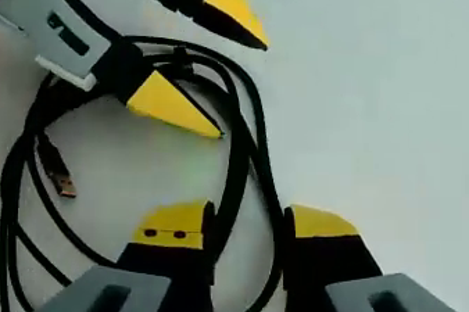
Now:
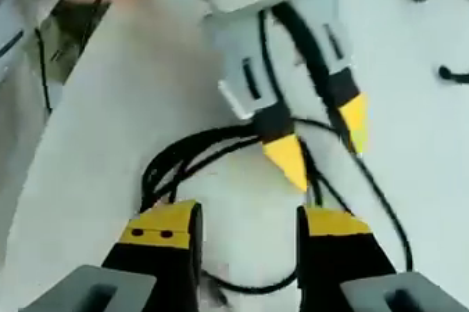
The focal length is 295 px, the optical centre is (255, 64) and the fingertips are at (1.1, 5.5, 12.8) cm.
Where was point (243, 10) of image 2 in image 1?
out of view
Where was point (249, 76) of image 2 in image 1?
[65, 33]
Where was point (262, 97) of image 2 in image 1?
[91, 47]
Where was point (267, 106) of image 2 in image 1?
[101, 55]
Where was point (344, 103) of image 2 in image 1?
out of view
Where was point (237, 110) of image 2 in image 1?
[71, 78]
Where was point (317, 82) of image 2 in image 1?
out of view
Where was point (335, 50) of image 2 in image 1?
out of view
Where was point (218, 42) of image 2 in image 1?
[15, 15]
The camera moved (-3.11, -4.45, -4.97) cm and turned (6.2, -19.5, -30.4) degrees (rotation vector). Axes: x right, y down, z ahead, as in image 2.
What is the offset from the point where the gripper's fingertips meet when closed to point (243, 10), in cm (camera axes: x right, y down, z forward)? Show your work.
In image 1: out of view, so can't triangulate
Depth by eye ≈ 18.0 cm
Right of the camera = (x - centre x) * depth / focal length = (243 - 255) * 18.0 / 295 = -0.7 cm
Down from the camera = (y - centre y) * depth / focal length = (10 - 64) * 18.0 / 295 = -3.3 cm
From the fingertips = (right, down, depth) - fingertips = (-0.7, -3.3, 18.0) - (1.1, 5.5, 12.8) = (-1.8, -8.8, 5.2) cm
If I closed now, would that point be between the fingertips? no
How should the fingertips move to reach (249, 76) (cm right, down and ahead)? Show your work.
In image 1: (65, 33)
Lens distortion: too large to triangulate
Depth by eye ≈ 18.5 cm
Right of the camera = (x - centre x) * depth / focal length = (249 - 255) * 18.5 / 295 = -0.4 cm
Down from the camera = (y - centre y) * depth / focal length = (76 - 64) * 18.5 / 295 = 0.8 cm
From the fingertips = (right, down, depth) - fingertips = (-0.4, 0.8, 18.5) - (1.1, 5.5, 12.8) = (-1.5, -4.7, 5.7) cm
If I closed now, would that point be between the fingertips? no
